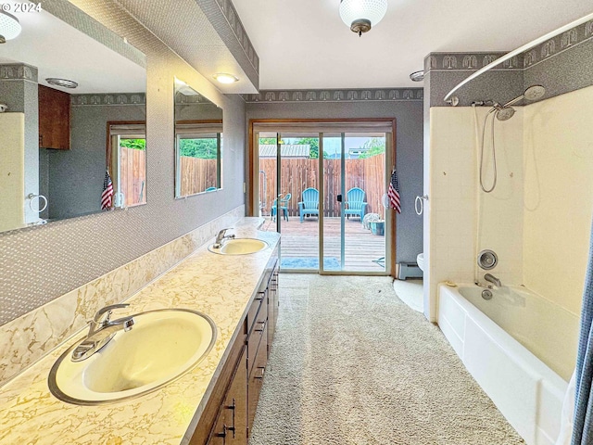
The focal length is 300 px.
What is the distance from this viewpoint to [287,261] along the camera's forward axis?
14.9ft

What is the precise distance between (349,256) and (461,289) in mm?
1902

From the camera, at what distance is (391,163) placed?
4.11 metres

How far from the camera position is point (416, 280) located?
4.09 m

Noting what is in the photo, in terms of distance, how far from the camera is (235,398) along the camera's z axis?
113 centimetres

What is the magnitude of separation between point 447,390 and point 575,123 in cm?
214

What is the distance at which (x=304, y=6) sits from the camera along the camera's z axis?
2010mm

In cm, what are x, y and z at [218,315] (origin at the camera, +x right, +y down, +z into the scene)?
(-30, 36, 114)

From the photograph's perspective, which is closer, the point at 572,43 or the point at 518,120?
the point at 572,43

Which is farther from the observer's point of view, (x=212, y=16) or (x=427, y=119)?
(x=427, y=119)

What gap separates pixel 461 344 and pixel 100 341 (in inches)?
93.5

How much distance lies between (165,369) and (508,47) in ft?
11.5

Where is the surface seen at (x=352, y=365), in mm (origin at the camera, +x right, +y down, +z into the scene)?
(415, 1059, 2213)

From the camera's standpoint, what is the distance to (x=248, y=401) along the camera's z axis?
1.40 metres

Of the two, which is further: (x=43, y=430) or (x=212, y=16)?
(x=212, y=16)

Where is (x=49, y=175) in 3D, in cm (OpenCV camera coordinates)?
(-81, -15, 98)

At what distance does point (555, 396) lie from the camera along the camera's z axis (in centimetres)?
138

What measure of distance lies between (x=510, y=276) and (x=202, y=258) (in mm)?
2762

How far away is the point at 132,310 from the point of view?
1197 mm

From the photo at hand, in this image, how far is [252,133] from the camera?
165 inches

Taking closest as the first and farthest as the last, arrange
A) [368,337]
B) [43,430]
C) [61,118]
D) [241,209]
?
[43,430]
[61,118]
[368,337]
[241,209]

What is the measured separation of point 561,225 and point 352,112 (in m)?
2.62

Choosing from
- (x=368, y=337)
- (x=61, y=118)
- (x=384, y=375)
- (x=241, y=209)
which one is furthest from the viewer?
(x=241, y=209)
